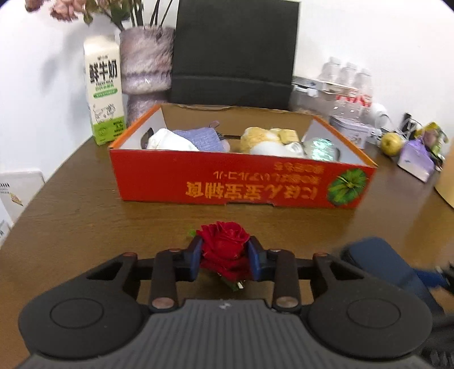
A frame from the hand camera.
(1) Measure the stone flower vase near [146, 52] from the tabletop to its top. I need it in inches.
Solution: 9 inches
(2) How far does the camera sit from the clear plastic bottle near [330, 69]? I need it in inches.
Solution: 18 inches
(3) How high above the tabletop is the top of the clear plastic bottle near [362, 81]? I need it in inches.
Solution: 8 inches
